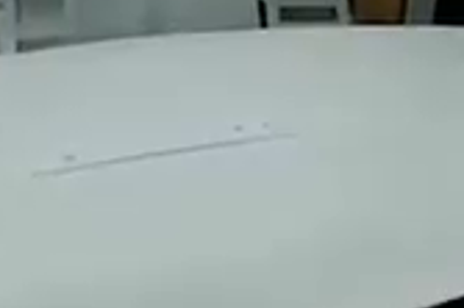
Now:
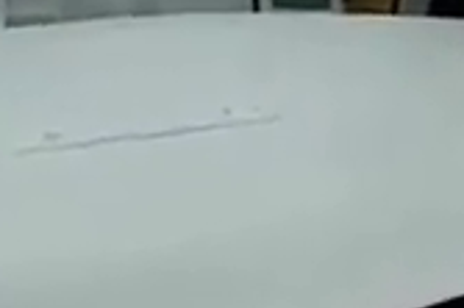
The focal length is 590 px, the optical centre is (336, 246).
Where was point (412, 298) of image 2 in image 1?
[418, 300]
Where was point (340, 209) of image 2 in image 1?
[348, 218]
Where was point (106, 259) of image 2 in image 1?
[128, 272]
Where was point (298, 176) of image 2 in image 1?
[308, 188]
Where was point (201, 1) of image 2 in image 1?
[210, 18]
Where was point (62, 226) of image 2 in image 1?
[84, 242]
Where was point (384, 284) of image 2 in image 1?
[392, 288]
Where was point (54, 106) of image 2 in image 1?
[70, 128]
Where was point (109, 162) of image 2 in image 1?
[126, 180]
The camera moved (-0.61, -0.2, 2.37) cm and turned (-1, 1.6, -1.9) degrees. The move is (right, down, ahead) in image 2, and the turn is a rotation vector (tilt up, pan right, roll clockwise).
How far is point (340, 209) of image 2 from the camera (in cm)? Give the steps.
Match in image 1: (348, 218)
Lens distortion: small
Without the rotation = (348, 218) rotated by (1, -1.6, 1.9) degrees = (333, 208)
Disparity in x = 333 - 340 = -7 px, too small to triangulate
Estimated depth ≈ 51.4 cm
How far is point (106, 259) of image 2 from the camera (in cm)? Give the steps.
Match in image 1: (128, 272)
Lens distortion: too large to triangulate
Estimated depth ≈ 41.2 cm
